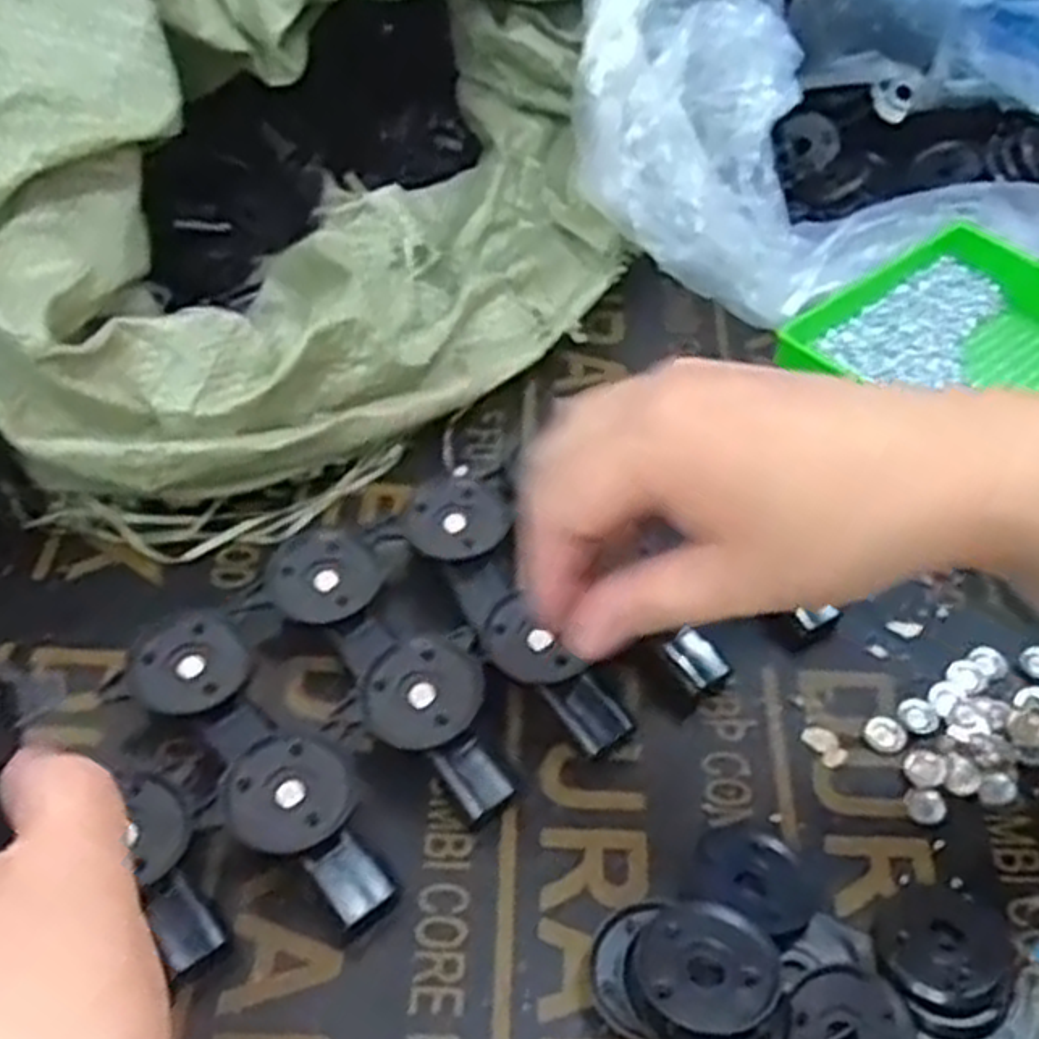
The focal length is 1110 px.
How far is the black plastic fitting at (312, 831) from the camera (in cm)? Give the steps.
Endpoints: (232, 764), (395, 898)
Actual size ≈ 7.0 cm
Apparent size = sqrt((395 - 232)^2 + (898 - 764)^2) = 211 px
Distance = focal length * actual size / apparent size = 1110 * 7.0 / 211 = 36.8 cm
